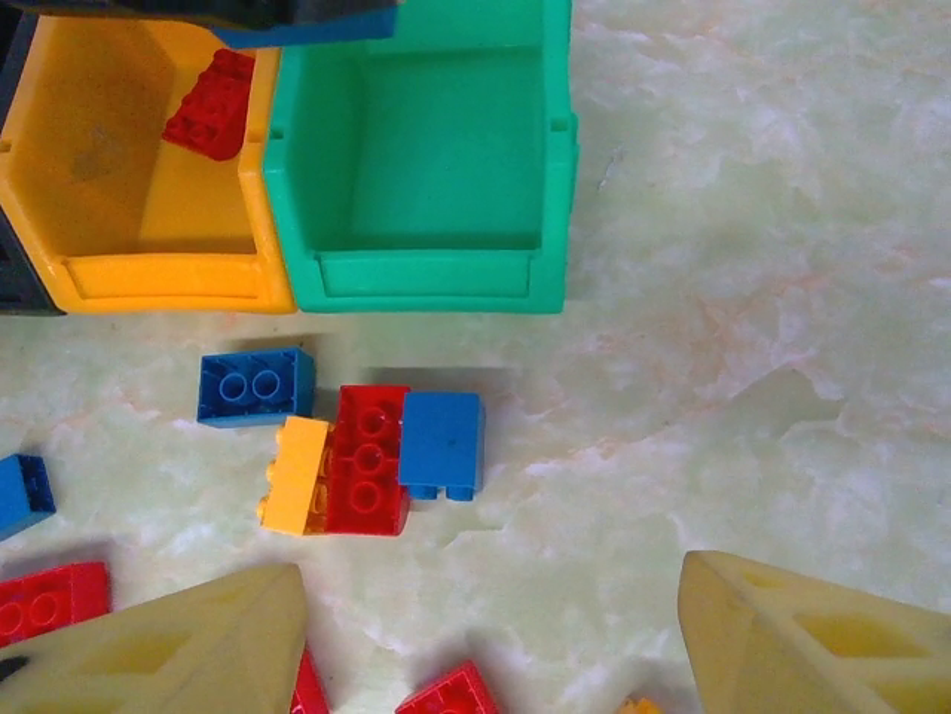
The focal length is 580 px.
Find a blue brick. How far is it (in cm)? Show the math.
Pixel: (259, 387)
Opposite edges: (199, 392), (314, 383)
Size in pixels = √((314 − 199)² + (392 − 383)²) = 115 px
Real size ≈ 5.3 cm
Distance = focal length × real size / size in pixels = 580 × 5.3 / 115 = 26.7 cm
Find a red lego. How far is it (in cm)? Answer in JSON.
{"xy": [210, 119], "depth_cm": 30.9}
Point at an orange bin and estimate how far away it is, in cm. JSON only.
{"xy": [130, 222], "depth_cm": 30.9}
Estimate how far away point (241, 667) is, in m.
0.072
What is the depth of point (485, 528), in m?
0.258
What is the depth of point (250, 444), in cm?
28.1
